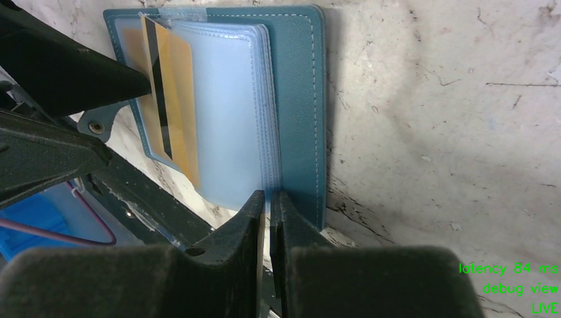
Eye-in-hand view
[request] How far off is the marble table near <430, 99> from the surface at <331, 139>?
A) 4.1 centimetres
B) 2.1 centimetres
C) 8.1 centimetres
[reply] A) 4.1 centimetres
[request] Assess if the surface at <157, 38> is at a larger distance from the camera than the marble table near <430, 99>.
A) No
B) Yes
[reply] B) Yes
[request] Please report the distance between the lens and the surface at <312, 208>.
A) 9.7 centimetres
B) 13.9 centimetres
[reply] B) 13.9 centimetres
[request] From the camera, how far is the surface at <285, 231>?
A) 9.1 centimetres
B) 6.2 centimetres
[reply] A) 9.1 centimetres
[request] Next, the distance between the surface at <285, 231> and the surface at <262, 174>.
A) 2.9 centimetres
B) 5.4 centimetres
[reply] B) 5.4 centimetres
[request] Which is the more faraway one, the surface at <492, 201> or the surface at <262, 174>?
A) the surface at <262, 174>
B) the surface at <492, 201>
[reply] A) the surface at <262, 174>
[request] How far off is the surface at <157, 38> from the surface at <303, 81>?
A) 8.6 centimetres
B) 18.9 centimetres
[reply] A) 8.6 centimetres
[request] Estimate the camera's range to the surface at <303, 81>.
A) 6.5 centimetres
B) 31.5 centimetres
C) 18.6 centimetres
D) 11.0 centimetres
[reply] D) 11.0 centimetres
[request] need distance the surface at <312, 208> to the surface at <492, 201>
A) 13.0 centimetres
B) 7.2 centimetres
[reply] B) 7.2 centimetres
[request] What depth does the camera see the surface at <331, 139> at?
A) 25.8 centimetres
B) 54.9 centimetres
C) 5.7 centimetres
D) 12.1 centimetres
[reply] D) 12.1 centimetres
